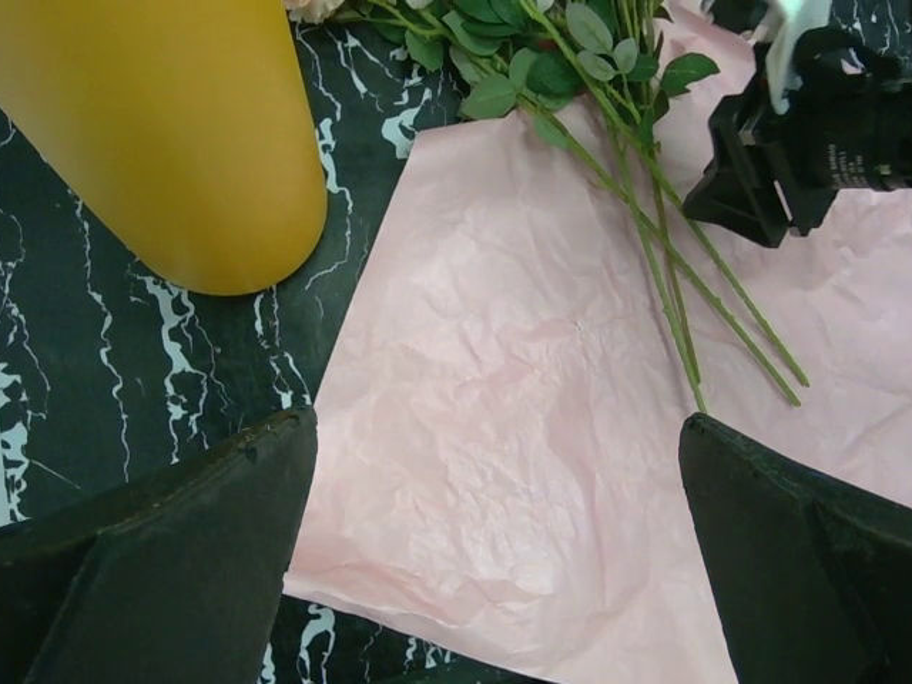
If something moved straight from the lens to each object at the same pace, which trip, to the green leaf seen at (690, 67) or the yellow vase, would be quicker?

the yellow vase

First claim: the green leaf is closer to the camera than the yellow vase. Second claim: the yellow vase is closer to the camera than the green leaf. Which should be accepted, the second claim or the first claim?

the second claim

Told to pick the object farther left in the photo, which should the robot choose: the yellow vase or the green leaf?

the yellow vase

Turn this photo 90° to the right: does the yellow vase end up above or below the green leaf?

above

